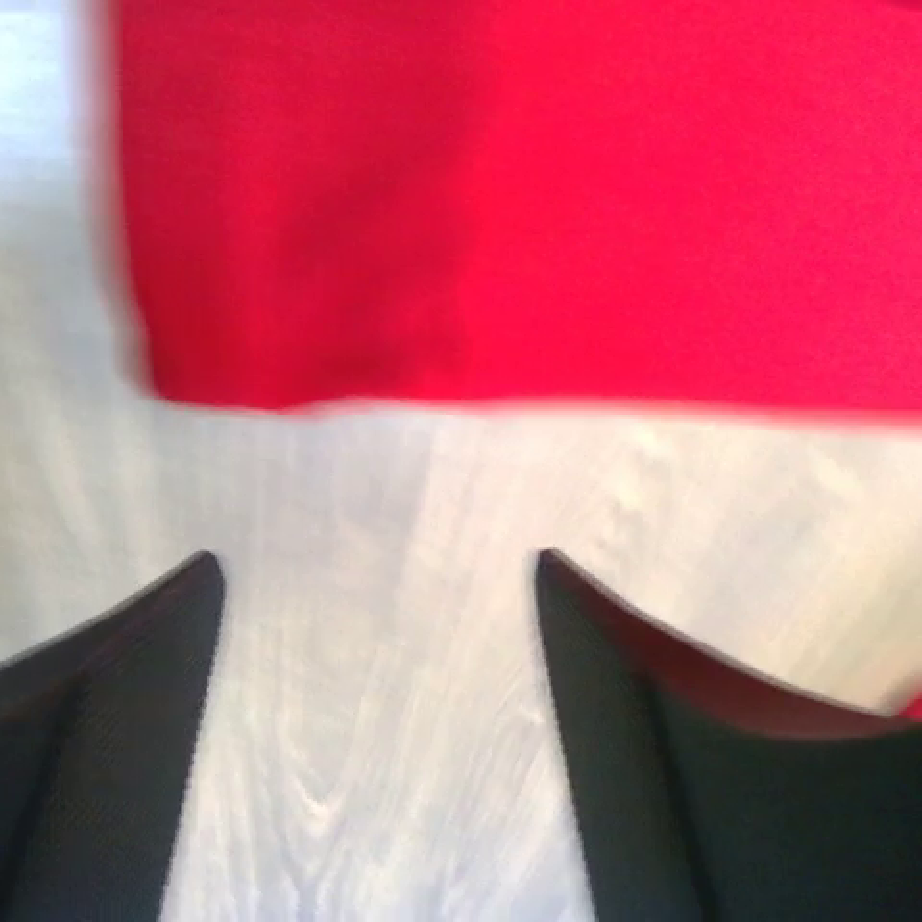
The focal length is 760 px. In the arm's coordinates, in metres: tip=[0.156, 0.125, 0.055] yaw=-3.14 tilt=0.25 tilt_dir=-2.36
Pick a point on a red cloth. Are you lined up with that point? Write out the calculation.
Red cloth: pixel (742, 202)
Spot straight below the gripper: (343, 423)
Offset right in the picture ≈ 0.088 m
Offset up in the picture ≈ 0.051 m
Picture right, in the arm's axes = (cos(yaw), sin(yaw)) = (cos(-3.14), sin(-3.14)) = (-1.000, -0.002)
Picture up, in the arm's axes = (-sin(yaw), cos(yaw)) = (0.002, -1.000)
Move = offset right · picture right + offset up · picture up = 0.088 · (-1.000, -0.002) + 0.051 · (0.002, -1.000) = (-0.088, -0.051) m
Target = tip + move = (0.156, 0.125) + (-0.088, -0.051) = (0.068, 0.074) m
Distance to move = √((-0.088)² + (-0.051)²) = 0.102 m
Lined up (within 0.02 m)? 0.102 ≥ 0.02, so no
